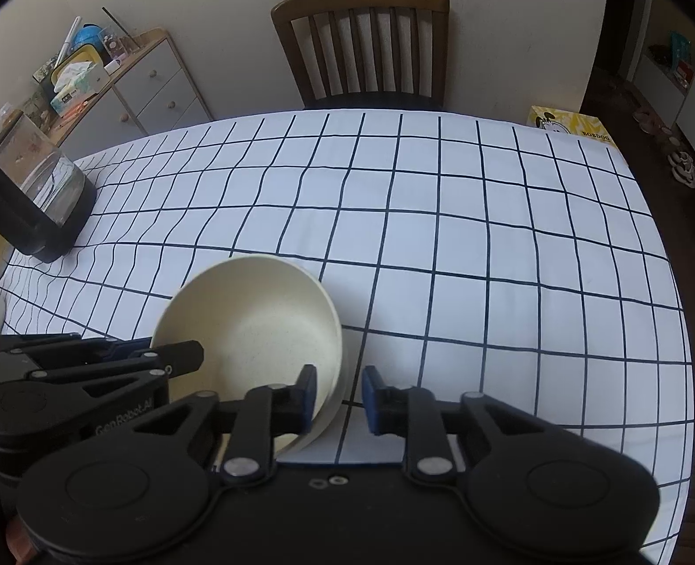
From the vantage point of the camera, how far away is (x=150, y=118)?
76.6 cm

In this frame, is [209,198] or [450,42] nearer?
[209,198]

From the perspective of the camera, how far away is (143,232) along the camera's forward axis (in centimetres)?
28.8

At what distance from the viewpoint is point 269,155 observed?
0.992 feet

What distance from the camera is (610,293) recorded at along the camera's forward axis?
0.621ft

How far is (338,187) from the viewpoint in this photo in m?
0.27

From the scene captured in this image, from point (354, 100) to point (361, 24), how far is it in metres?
0.24

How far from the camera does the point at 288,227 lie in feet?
0.84

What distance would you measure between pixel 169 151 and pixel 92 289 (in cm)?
19.3

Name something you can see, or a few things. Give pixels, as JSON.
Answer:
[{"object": "glass-and-black jug", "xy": [42, 202]}]

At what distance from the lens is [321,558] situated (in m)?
0.03

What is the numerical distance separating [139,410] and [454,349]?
173 mm

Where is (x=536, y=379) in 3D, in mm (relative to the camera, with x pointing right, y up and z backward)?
(119, -60, -175)

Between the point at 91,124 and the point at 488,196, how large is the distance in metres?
0.88

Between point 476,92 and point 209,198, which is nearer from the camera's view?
point 209,198

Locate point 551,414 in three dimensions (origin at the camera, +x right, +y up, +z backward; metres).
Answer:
(0.128, -0.081, -0.164)

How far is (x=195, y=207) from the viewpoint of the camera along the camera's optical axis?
0.29 metres
